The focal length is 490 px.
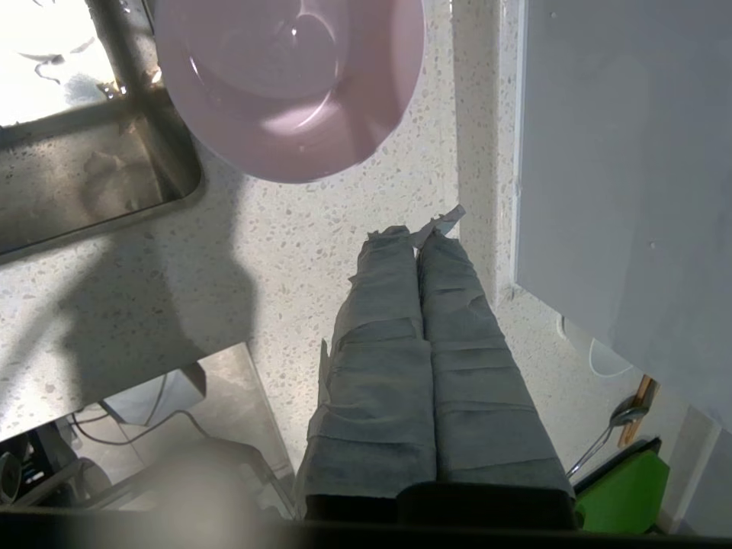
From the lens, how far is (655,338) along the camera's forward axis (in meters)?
0.254

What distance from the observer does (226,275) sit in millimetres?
297

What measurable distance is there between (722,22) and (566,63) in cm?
7.6

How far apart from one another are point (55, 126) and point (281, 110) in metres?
0.238

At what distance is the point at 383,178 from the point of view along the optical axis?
317 mm

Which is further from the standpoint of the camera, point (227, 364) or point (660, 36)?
point (227, 364)

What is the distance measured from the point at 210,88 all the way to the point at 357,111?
7.6cm

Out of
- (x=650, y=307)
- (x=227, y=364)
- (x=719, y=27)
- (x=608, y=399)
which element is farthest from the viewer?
(x=608, y=399)

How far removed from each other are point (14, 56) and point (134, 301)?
23.4 cm

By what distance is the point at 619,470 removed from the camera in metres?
0.666

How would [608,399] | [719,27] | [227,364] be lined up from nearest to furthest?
[719,27] → [227,364] → [608,399]

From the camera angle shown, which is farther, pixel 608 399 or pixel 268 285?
pixel 608 399

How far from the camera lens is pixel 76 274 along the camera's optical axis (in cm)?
25.8

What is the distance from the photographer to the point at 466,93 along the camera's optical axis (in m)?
0.302

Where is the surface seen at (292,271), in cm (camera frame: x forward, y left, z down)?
(31.6, 4.7, -0.2)

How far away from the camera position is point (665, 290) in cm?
24.0

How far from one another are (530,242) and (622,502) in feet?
1.890

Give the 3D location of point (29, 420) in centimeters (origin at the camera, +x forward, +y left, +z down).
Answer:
(28.0, 19.3, 8.4)

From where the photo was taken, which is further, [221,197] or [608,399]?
[608,399]

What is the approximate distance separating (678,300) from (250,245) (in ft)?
0.751

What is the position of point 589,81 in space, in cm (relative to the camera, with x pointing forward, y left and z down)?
(24.0, -10.9, -9.4)

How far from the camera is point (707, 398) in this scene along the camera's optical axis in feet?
0.779

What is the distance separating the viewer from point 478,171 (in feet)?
1.045
